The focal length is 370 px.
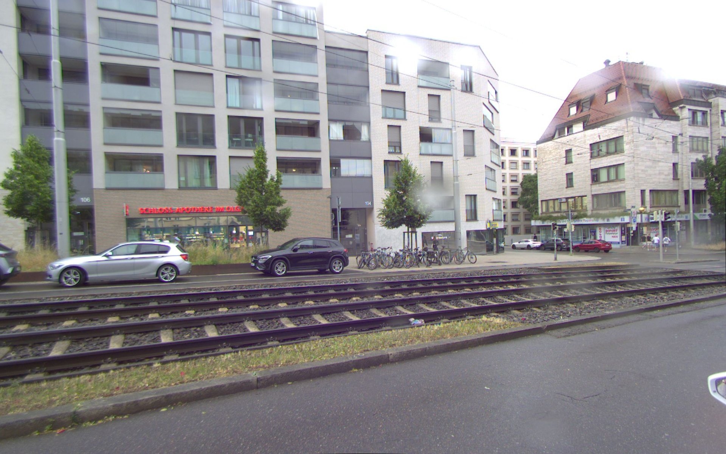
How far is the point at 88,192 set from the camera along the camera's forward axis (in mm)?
24417

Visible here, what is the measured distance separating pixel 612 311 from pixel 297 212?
79.4 ft

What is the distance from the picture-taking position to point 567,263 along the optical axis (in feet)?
59.4

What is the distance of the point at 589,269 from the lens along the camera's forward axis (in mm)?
17423

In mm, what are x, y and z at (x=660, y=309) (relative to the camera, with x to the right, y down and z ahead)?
(5859, 1527, 7402)

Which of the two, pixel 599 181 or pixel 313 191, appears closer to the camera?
pixel 313 191

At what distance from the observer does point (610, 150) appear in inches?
1787

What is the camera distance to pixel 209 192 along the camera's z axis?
26777 mm

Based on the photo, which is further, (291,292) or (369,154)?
(369,154)

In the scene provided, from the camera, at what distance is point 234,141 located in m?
27.5

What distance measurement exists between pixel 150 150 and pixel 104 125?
295cm

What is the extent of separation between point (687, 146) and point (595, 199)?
1175 centimetres

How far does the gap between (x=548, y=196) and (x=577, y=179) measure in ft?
17.8

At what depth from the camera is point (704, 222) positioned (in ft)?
156

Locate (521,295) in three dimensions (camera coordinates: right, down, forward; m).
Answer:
(4.14, 1.68, 9.92)

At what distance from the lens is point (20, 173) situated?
55.9 feet

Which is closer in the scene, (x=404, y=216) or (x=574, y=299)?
(x=574, y=299)

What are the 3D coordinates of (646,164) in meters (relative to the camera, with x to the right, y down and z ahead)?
(33.12, -7.37, 43.88)

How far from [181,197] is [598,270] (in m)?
25.8

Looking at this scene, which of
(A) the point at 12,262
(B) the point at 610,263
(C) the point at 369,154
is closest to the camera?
(A) the point at 12,262

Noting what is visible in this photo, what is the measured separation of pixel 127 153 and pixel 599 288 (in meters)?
29.2

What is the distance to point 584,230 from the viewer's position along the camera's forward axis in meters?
51.0

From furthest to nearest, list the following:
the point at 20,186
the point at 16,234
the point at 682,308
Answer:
the point at 16,234 > the point at 20,186 > the point at 682,308
